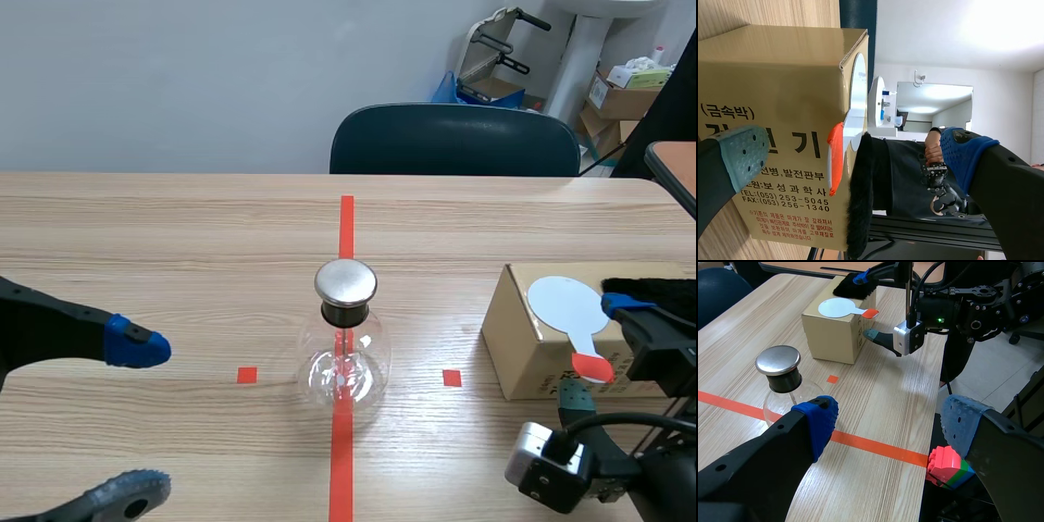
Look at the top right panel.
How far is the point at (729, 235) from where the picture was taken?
Around 17.5 cm.
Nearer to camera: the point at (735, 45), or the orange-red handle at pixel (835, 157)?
The orange-red handle at pixel (835, 157), it seems.
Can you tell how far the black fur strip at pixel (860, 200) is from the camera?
15.1 cm.
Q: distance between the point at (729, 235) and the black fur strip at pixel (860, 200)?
Close to 12.0 cm.
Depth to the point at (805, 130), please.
Roughly 12.0 cm from the viewpoint.
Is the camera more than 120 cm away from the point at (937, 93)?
Yes.
